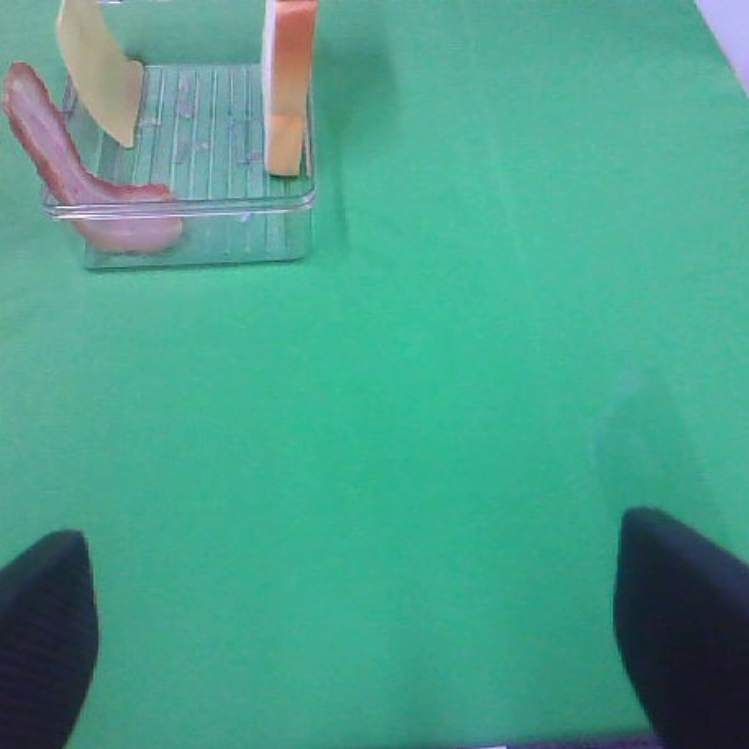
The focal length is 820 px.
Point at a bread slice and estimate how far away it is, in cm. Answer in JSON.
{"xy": [285, 99], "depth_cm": 42.5}
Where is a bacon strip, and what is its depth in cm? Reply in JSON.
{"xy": [38, 123], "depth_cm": 39.1}
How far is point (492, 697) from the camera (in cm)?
31.7
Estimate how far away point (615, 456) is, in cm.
37.5
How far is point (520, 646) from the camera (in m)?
0.33
